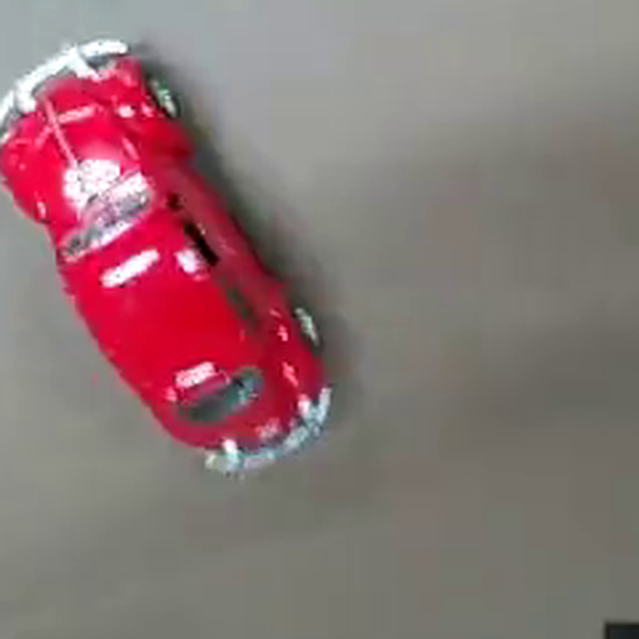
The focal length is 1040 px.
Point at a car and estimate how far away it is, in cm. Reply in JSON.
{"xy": [158, 264], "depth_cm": 24.9}
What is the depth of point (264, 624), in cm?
30.1
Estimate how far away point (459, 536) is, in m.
0.290
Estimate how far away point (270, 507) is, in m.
0.292
